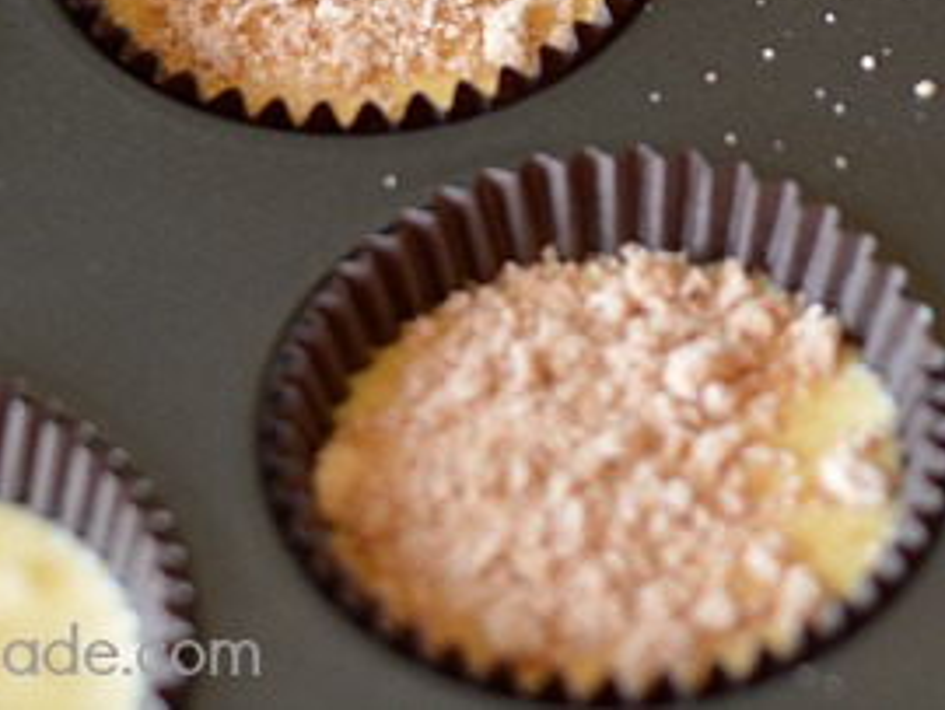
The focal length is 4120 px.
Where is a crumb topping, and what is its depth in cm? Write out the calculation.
Pixel: (610, 473)
Edge pixels: (316, 487), (890, 452)
Span in pixels = √((890 - 316)² + (487 - 452)²) = 575 px
Actual span ≈ 6.0 cm
Depth = focal length × actual span / span in pixels = 4120 × 6.0 / 575 = 43.0 cm
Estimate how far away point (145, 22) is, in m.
0.465
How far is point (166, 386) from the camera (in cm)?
42.6
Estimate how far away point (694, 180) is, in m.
0.444
